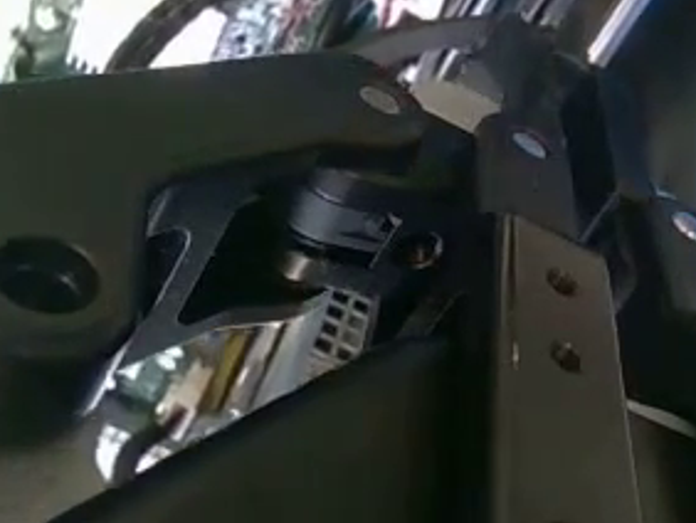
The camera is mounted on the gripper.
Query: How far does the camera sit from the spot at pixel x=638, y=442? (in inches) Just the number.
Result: 3.5
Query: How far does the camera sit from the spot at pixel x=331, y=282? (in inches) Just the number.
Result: 4.4
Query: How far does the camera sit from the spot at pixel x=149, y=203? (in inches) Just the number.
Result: 3.4
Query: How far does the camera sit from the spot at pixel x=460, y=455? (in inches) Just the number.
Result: 3.1
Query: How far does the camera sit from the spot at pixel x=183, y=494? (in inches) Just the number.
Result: 2.8
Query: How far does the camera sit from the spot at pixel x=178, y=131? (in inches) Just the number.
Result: 3.7
